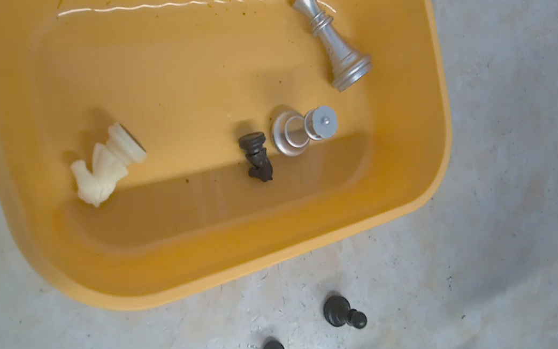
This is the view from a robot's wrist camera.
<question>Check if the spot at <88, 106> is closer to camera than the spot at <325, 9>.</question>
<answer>Yes</answer>
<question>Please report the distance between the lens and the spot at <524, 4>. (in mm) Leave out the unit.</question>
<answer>396</answer>
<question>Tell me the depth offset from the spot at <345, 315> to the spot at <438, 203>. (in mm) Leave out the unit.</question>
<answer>69</answer>
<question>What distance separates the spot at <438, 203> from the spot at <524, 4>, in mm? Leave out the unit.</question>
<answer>224</answer>
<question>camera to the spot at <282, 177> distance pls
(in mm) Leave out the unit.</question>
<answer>249</answer>
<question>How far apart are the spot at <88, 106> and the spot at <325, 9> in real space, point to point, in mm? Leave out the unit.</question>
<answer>175</answer>
